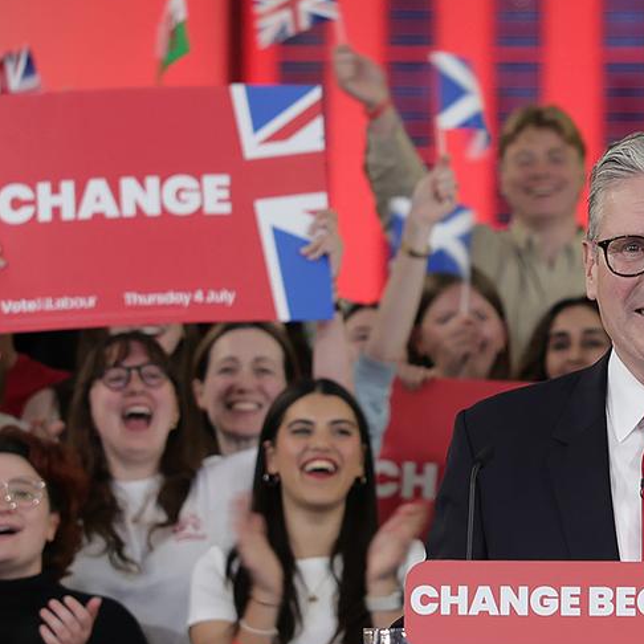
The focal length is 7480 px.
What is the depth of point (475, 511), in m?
6.558
